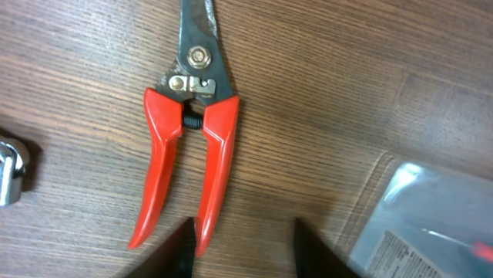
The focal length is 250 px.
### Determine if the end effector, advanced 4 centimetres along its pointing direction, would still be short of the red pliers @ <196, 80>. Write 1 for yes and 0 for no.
1

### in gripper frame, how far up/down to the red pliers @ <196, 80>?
4.2 centimetres up

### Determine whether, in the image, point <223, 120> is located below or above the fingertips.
above

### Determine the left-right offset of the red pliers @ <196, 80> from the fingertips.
2.7 centimetres left

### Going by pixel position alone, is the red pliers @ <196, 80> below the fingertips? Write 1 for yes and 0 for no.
0

